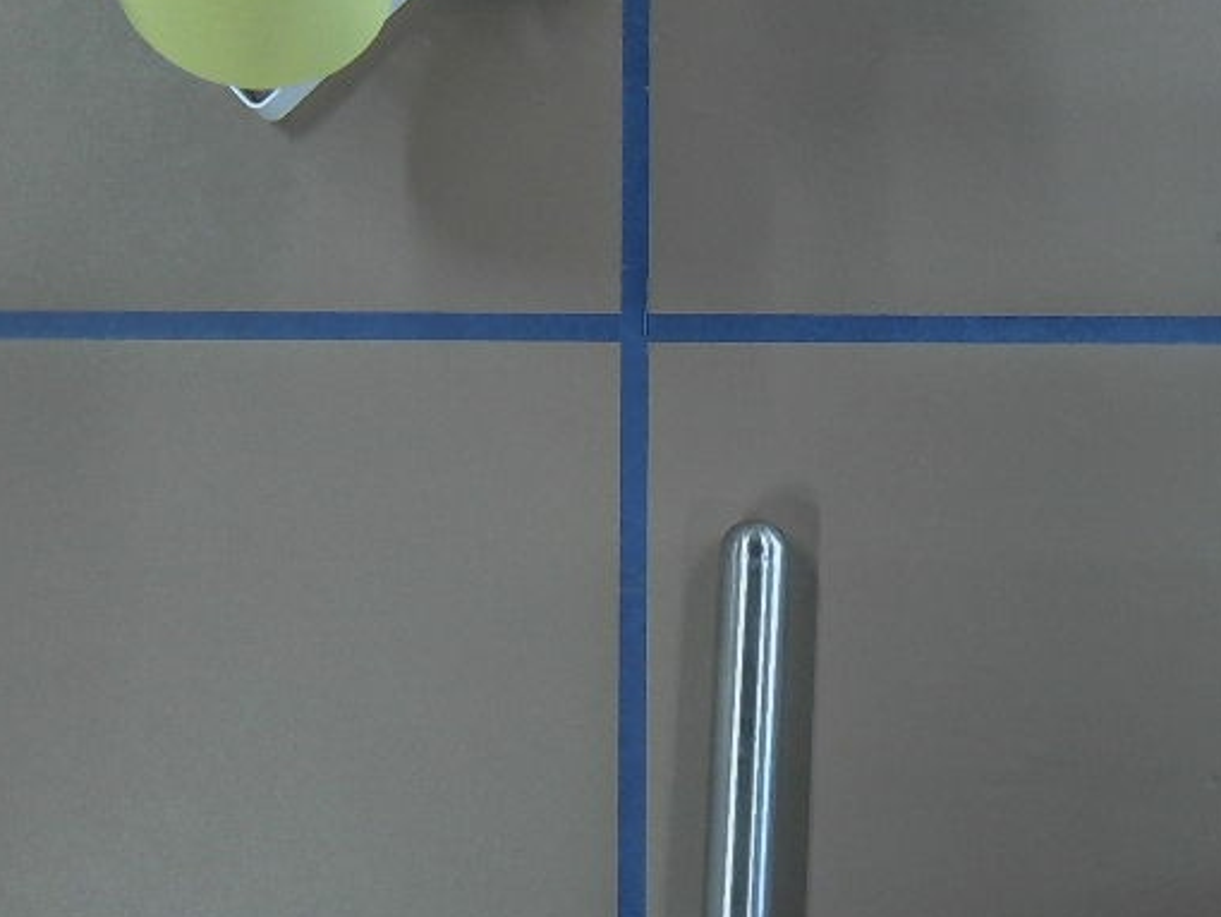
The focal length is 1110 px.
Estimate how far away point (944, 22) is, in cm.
38.8
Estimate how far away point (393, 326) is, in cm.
39.2
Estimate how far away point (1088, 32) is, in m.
0.387
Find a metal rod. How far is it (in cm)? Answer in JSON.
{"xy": [740, 843], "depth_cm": 37.6}
